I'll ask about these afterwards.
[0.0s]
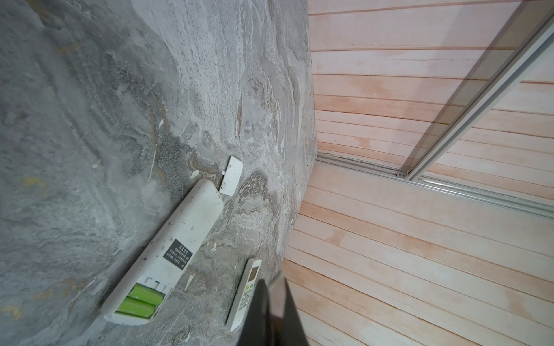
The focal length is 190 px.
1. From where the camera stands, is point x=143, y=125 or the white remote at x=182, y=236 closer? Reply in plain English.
From the camera's viewpoint, the closer of point x=143, y=125 and the white remote at x=182, y=236 is point x=143, y=125.
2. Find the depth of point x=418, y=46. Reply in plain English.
The scene depth at point x=418, y=46 is 39.8 cm.
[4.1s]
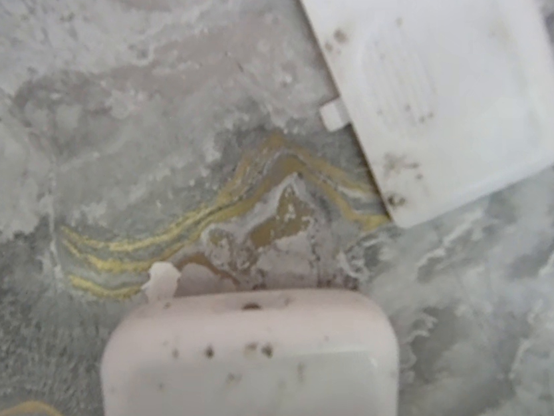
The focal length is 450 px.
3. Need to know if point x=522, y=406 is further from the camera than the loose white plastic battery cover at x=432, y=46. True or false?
True.
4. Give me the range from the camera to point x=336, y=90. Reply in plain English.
Looking through the camera, point x=336, y=90 is about 8.5 cm away.
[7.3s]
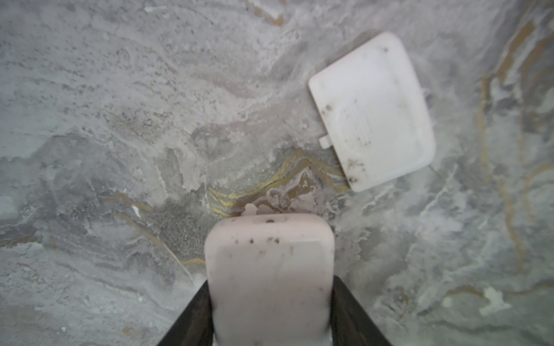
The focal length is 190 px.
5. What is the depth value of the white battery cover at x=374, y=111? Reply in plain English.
Seen from the camera, the white battery cover at x=374, y=111 lies at a depth of 7.4 cm.
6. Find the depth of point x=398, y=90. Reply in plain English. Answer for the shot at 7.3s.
The distance between the lens and point x=398, y=90 is 7.1 cm.
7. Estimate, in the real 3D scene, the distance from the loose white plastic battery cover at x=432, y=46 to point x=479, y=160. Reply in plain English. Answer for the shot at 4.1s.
distance from the loose white plastic battery cover at x=432, y=46 to point x=479, y=160 is roughly 2.1 cm
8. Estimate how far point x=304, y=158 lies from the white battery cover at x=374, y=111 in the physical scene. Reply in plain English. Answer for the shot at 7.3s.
The actual distance between the white battery cover at x=374, y=111 and point x=304, y=158 is close to 3.2 cm.
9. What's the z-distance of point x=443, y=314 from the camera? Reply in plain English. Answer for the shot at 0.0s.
Relative to the camera, point x=443, y=314 sits at a depth of 63.3 cm.
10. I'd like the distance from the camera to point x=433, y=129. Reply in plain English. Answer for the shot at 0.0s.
The photo places point x=433, y=129 at a depth of 56.5 cm.
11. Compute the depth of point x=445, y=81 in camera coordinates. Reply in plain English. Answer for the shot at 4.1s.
Point x=445, y=81 appears at a camera distance of 7.9 cm.
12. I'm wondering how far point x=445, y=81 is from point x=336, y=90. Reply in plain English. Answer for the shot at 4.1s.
The 3D distance between point x=336, y=90 and point x=445, y=81 comes to 1.9 cm.
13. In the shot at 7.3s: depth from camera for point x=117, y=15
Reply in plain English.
Seen from the camera, point x=117, y=15 lies at a depth of 8.4 cm.
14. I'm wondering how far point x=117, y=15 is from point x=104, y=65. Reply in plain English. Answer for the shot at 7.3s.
Between point x=104, y=65 and point x=117, y=15, the distance is 2.1 cm.
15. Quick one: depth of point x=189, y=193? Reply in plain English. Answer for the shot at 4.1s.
Relative to the camera, point x=189, y=193 sits at a depth of 8.8 cm.
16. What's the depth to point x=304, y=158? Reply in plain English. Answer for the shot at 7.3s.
The photo places point x=304, y=158 at a depth of 8.6 cm.
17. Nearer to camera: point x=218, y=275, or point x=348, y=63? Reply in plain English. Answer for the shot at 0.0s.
Of point x=218, y=275 and point x=348, y=63, the one in front from the camera's view is point x=218, y=275.
